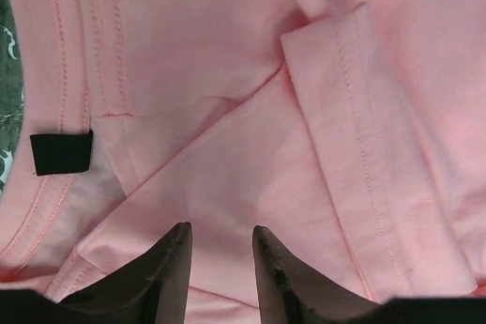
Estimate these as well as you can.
Estimate how much forward motion is left before the fingertips come level with the pink cloth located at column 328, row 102. Report lengths in meters. Roughly is fine.
=> 0.03 metres.
Left or right of the gripper: the pink cloth?
=> Right.
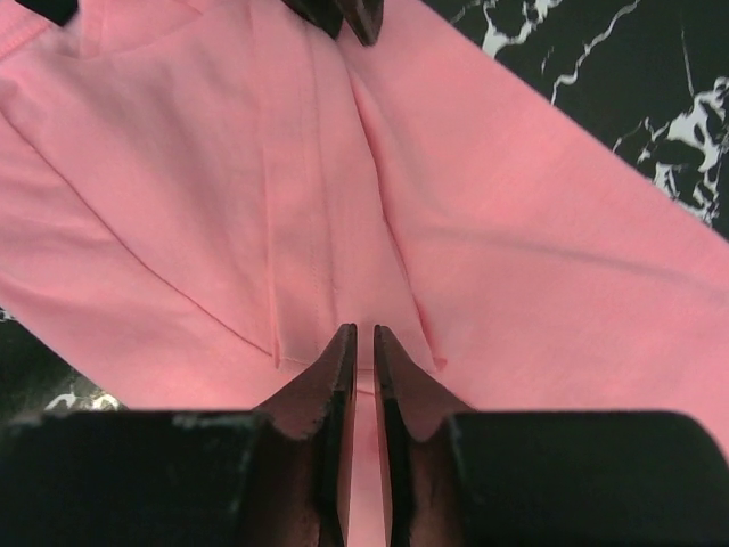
Estimate how much forward motion is left before the fingertips come level with the pink cloth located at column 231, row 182. Report lengths in meters. Roughly is fine.
=> 0.06 metres.
Left or right of the gripper: the pink cloth?
=> Left.
